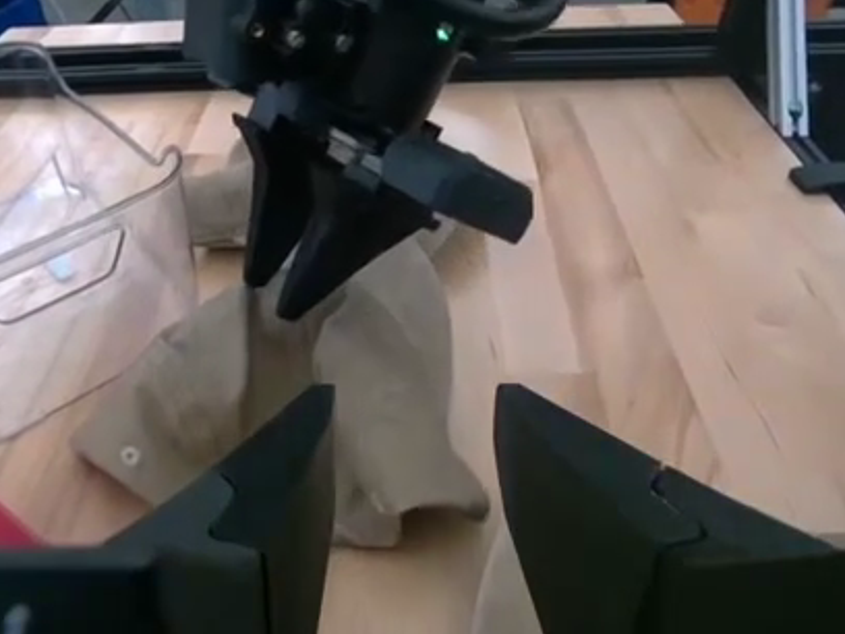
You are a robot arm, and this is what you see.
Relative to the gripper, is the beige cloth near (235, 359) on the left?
Yes.
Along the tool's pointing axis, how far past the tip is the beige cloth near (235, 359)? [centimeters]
19.1
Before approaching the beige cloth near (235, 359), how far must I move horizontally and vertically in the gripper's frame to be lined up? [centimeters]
left: 6.9 / down: 7.7
